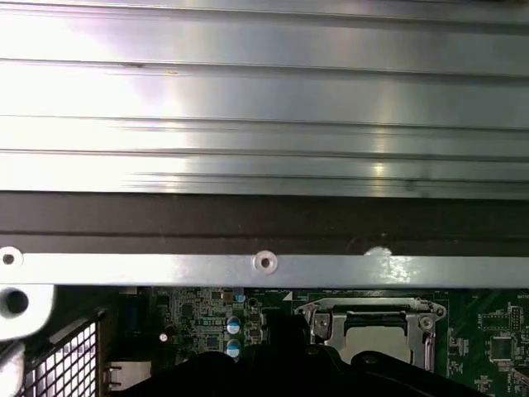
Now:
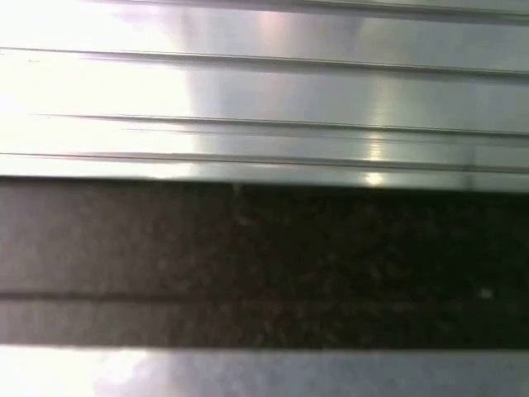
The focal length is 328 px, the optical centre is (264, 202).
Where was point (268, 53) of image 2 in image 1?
[373, 65]
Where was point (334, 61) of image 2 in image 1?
[426, 72]
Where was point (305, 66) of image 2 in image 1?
[403, 76]
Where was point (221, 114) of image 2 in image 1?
[334, 118]
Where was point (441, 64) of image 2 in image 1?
[515, 73]
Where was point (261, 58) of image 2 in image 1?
[367, 70]
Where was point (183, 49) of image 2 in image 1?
[304, 62]
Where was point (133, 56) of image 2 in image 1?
[262, 69]
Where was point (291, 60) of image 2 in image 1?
[391, 72]
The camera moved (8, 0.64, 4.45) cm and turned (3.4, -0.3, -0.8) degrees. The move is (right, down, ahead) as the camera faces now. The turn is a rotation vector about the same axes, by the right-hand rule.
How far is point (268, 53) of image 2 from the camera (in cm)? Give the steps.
Match in image 1: (373, 65)
Lens distortion: small
With the camera's turn undone = (373, 65) rotated by (-3.4, 0.3, 0.8) degrees = (374, 89)
Shift in x = 374 - 268 = 106 px
Pixels from centre = 374 - 264 = 110 px
Depth = (focal length * move right - pixels from centre * move ahead) / shift = (328 * 8 - 110 * 4.45) / 106 = (2624 - 489.5) / 106 = 2134.5 / 106 = 20.1 cm
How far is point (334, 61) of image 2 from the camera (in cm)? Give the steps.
Match in image 1: (426, 72)
Lens distortion: small
With the camera's turn undone = (426, 72) rotated by (-3.4, 0.3, 0.8) degrees = (426, 96)
Shift in x = 426 - 334 = 92 px
Pixels from centre = 426 - 264 = 162 px
Depth = (focal length * move right - pixels from centre * move ahead) / shift = (328 * 8 - 162 * 4.45) / 92 = (2624 - 720.9) / 92 = 1903.1 / 92 = 20.7 cm
